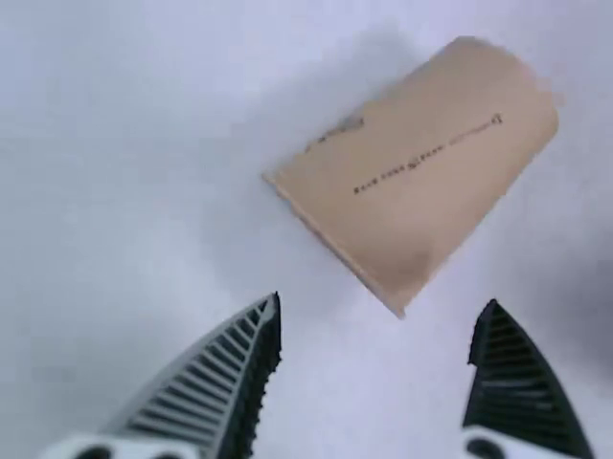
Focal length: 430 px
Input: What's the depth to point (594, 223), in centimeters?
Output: 17.9
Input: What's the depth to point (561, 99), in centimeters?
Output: 17.0
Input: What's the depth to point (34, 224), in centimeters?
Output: 19.3
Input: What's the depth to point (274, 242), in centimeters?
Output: 18.8
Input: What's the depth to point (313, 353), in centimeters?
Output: 19.9
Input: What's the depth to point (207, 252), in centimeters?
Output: 19.2
